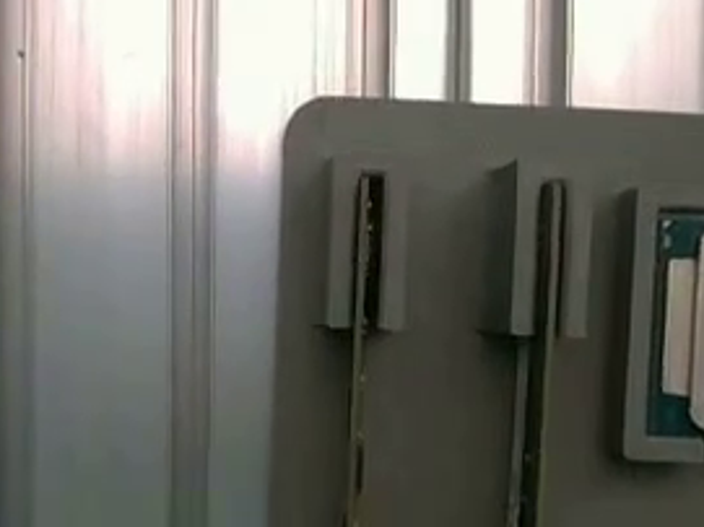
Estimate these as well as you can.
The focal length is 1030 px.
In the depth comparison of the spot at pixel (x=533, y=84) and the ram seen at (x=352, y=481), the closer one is the ram seen at (x=352, y=481).
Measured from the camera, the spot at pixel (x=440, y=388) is 22.6cm away.
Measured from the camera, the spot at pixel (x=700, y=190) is 22.2cm away.
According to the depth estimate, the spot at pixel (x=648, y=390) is 21.9cm from the camera.
